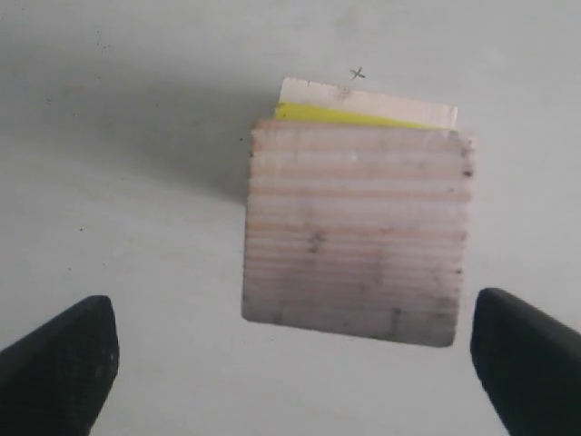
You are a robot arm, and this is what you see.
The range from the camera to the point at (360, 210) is 4.0 inches.
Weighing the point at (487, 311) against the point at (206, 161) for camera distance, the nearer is the point at (487, 311).
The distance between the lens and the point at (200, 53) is 11.5 inches.
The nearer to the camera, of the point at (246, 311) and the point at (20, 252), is the point at (246, 311).
